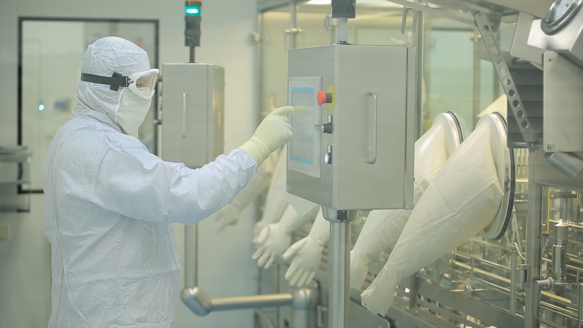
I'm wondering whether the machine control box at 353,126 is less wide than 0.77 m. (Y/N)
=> Y
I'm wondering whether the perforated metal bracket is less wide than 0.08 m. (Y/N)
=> Y
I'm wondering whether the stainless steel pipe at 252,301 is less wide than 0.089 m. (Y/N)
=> Y
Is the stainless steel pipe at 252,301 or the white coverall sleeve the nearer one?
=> the white coverall sleeve
